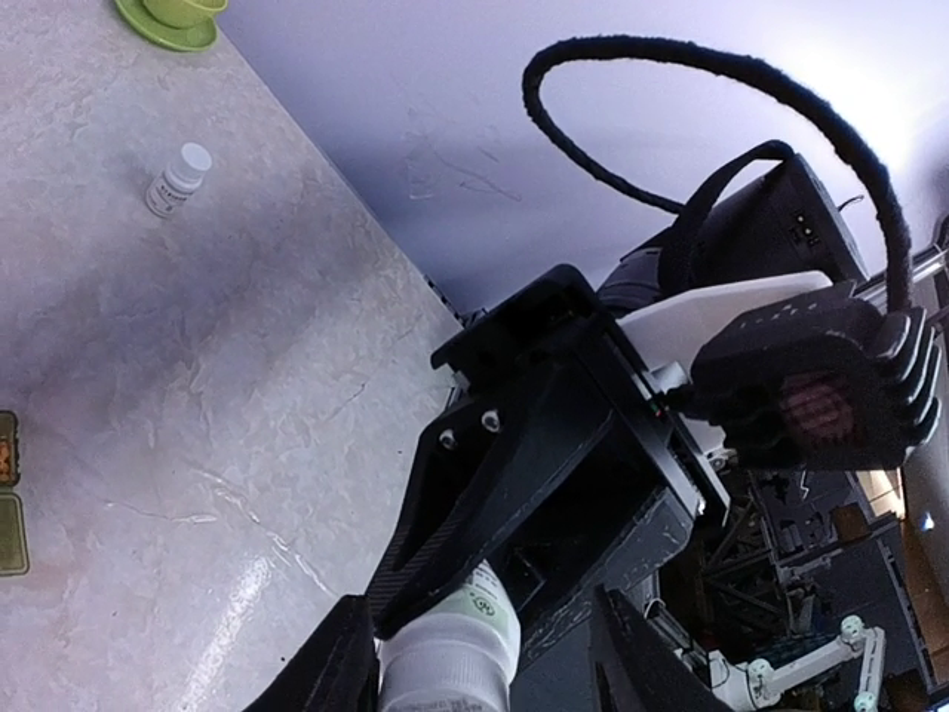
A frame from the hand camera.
**Question:** Depth of the white bottle @ column 452, row 659 from the viewer? Measure in millimetres.
**Answer:** 86 millimeters

**Question:** Sideways, where's the white bottle @ column 452, row 659 compared to the fingertips? Measure in millimetres.
**Answer:** 6 millimeters left

